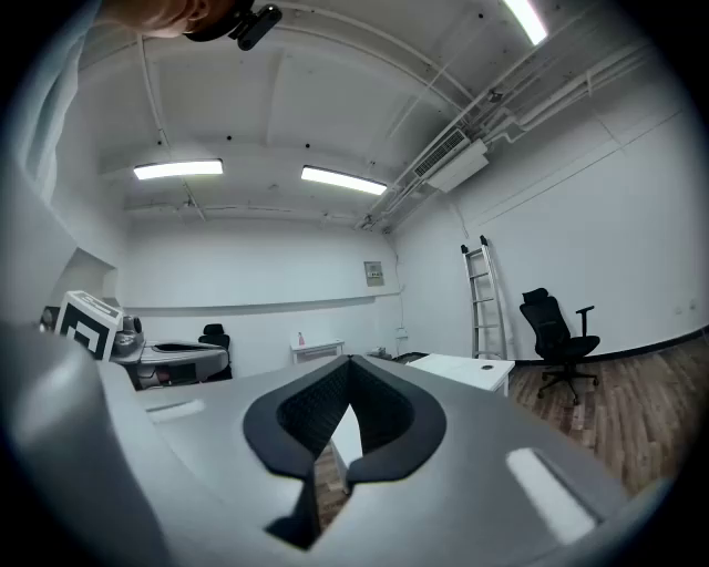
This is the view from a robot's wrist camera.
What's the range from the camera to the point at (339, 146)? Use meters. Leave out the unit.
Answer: 1.81
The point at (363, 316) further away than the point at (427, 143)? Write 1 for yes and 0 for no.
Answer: 1
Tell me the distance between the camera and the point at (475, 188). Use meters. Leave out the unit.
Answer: 1.90
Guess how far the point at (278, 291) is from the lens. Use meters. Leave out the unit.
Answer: 2.35
